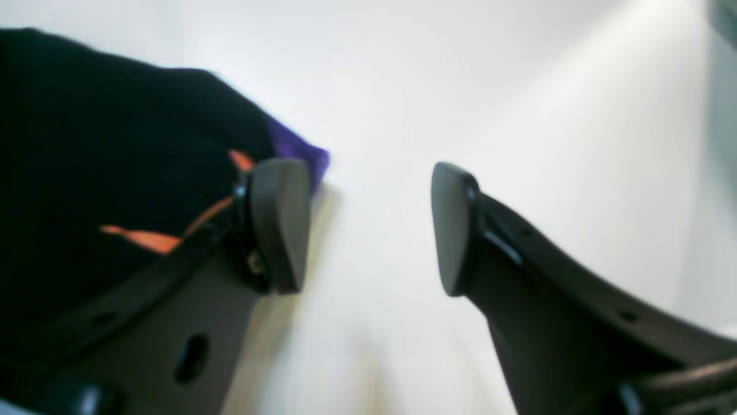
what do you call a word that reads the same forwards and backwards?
a palindrome
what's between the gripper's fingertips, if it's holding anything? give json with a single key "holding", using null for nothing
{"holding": null}
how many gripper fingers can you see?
there are two gripper fingers in view.
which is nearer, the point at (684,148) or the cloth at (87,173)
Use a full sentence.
Of the point at (684,148) and the cloth at (87,173), the shallower in depth is the cloth at (87,173).
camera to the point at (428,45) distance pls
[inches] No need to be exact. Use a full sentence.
The camera is separated from the point at (428,45) by 10 inches.
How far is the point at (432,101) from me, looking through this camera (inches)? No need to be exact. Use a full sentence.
The scene depth at the point at (432,101) is 9 inches.
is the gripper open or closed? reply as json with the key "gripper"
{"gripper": "open"}
